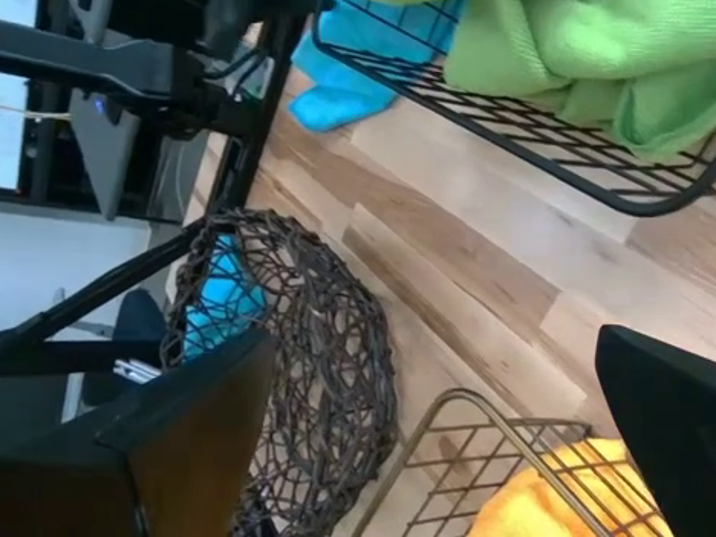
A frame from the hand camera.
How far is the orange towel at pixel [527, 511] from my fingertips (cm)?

15.2

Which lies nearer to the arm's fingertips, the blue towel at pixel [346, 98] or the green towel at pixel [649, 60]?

green towel

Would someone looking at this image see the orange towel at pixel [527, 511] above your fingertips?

no

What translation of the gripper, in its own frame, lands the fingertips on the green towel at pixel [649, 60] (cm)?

right 9.4, up 6.3, forward 12.4

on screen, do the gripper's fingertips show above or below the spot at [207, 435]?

above

